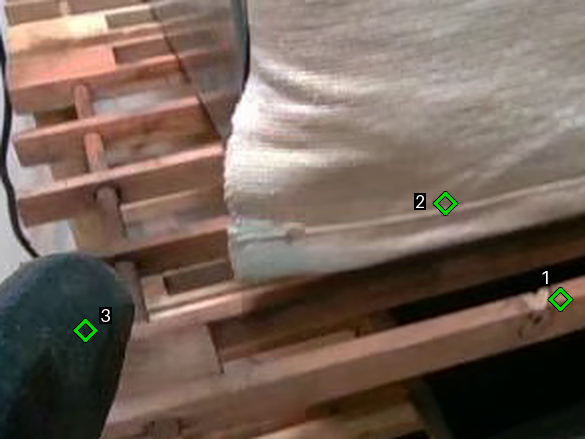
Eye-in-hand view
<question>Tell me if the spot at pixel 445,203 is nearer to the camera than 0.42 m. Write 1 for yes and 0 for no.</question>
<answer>1</answer>
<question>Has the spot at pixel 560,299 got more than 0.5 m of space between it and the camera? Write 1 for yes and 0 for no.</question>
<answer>0</answer>
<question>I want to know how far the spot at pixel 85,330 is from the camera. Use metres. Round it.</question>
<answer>Roughly 0.09 m.</answer>
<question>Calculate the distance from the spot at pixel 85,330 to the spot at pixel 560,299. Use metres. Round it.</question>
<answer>Roughly 0.19 m.</answer>
